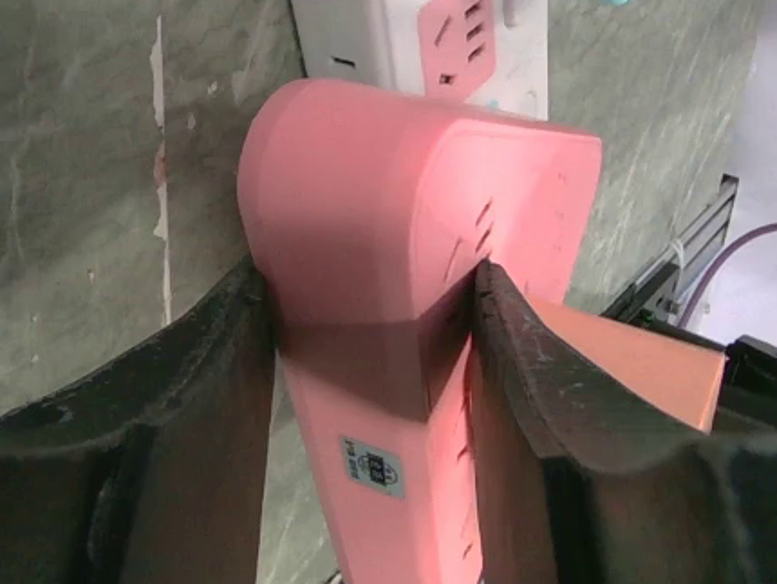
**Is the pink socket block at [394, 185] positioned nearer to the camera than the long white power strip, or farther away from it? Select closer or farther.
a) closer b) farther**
a

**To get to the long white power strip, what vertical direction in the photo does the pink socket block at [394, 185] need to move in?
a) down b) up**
b

